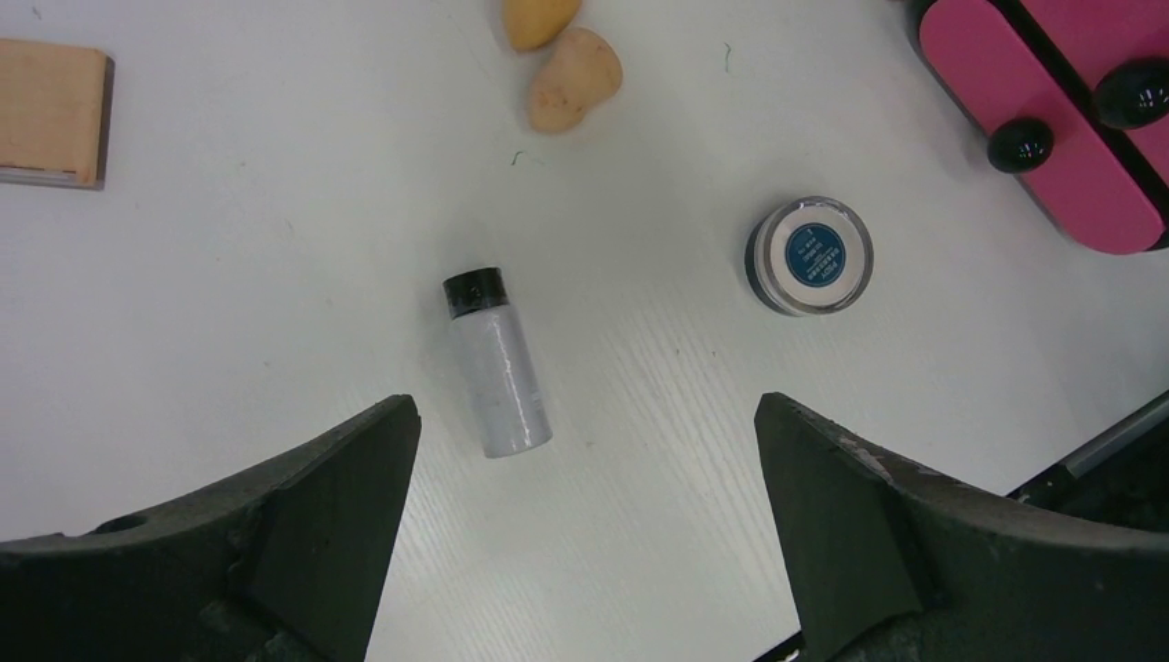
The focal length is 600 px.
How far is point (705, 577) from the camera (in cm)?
32.7
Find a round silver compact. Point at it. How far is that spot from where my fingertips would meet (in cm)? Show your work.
Where the fingertips would meet: at (586, 407), depth ≈ 14.9 cm
Round silver compact: at (809, 247), depth ≈ 31.9 cm
Ahead = object depth − fingertip depth = 31.9 − 14.9 = 17.0 cm
Right of the fingertips ≈ 11.8 cm
Down from the fingertips ≈ -6.4 cm
Straight-line distance = √(ahead² + right² + down²) = √(17.0² + 11.8² + (-6.4)²) = 21.7 cm
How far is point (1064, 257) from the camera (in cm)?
36.7
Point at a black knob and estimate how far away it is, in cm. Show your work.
Position in the image: (1131, 97)
Edge pixels: (1131, 62), (1131, 128)
Span in pixels = 128 − 62 = 66 px
Actual span ≈ 2.9 cm
Distance from the camera = focal length × actual span ÷ span in pixels = 600 × 2.9 ÷ 66 = 26.4 cm
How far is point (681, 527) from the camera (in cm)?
32.6
